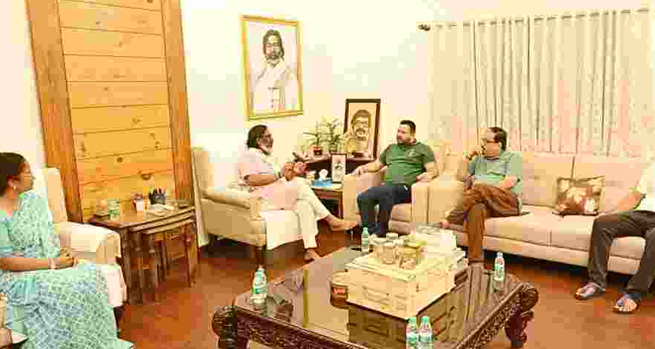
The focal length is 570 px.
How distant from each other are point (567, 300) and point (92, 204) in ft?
10.6

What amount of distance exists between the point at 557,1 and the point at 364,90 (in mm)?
1983

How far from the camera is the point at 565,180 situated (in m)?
4.33

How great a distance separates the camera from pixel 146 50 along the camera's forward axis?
4246mm

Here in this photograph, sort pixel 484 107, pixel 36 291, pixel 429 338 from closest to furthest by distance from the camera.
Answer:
pixel 429 338 → pixel 36 291 → pixel 484 107

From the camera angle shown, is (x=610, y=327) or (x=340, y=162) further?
(x=340, y=162)

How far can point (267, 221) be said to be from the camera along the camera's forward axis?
4.32 metres

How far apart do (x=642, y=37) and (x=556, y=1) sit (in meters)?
0.74

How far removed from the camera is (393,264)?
2596 mm

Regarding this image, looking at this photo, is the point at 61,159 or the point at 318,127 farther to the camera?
the point at 318,127

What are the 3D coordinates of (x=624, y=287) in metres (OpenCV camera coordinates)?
(1.99, 0.76, 3.77)

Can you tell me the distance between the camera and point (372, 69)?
5.72m

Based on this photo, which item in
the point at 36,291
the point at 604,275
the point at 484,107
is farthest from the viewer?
the point at 484,107

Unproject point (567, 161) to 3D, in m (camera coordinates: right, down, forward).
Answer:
(1.87, -0.10, 4.41)

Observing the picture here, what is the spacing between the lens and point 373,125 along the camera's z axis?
5.73m

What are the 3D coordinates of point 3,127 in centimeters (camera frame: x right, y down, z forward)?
(-198, -29, 355)

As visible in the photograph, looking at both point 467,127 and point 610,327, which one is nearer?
point 610,327

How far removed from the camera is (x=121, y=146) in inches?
163

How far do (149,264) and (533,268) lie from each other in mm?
2755

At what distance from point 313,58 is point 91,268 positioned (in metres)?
3.35

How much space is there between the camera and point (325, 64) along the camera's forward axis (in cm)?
590

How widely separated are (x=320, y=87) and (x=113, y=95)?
2.34 meters

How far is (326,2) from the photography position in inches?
227
